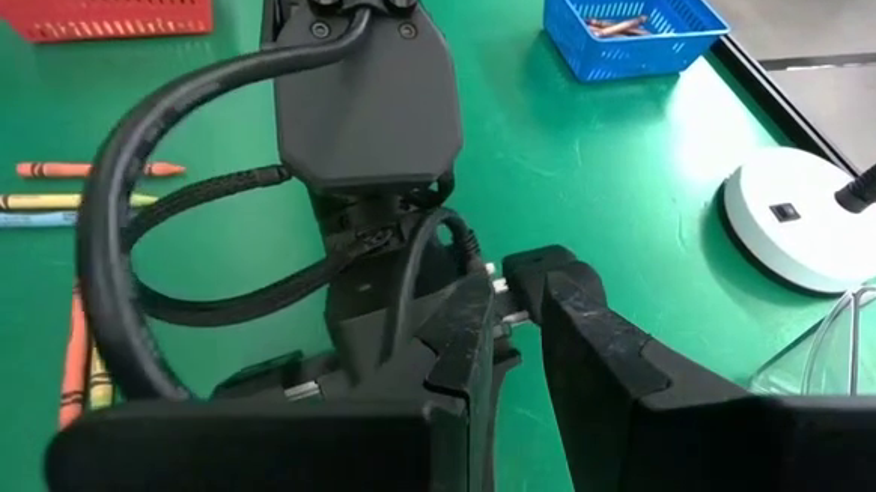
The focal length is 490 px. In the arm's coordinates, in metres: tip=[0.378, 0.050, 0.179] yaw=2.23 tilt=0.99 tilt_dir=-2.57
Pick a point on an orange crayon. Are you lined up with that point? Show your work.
Orange crayon: at (161, 169)
Spot straight below the gripper: (453, 455)
Gap right in the picture ≈ -0.200 m
Gap up in the picture ≈ 0.164 m
Picture right, in the arm's axes = (cos(yaw), sin(yaw)) = (cos(2.23), sin(2.23)) = (-0.612, 0.790)
Picture up, in the arm's axes = (-sin(yaw), cos(yaw)) = (-0.790, -0.612)
Move = gap right * picture right + gap up * picture up = -0.200 * (-0.612, 0.790) + 0.164 * (-0.790, -0.612) = (-0.007, -0.258) m
Goal = tip + move = (0.378, 0.050) + (-0.007, -0.258) = (0.371, -0.208) m
Length of the move = sqrt((-0.007)^2 + (-0.258)^2) = 0.258 m
Lined up (within 0.02 m)? 0.258 >= 0.02, so no
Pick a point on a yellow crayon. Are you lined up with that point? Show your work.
Yellow crayon: at (65, 200)
Spot straight below the gripper: (453, 455)
Gap right in the picture ≈ -0.243 m
Gap up in the picture ≈ 0.131 m
Picture right, in the arm's axes = (cos(yaw), sin(yaw)) = (cos(2.23), sin(2.23)) = (-0.612, 0.790)
Picture up, in the arm's axes = (-sin(yaw), cos(yaw)) = (-0.790, -0.612)
Move = gap right * picture right + gap up * picture up = -0.243 * (-0.612, 0.790) + 0.131 * (-0.790, -0.612) = (0.045, -0.272) m
Goal = tip + move = (0.378, 0.050) + (0.045, -0.272) = (0.423, -0.222) m
Length of the move = sqrt(0.045^2 + (-0.272)^2) = 0.276 m
Lined up (within 0.02 m)? 0.276 >= 0.02, so no
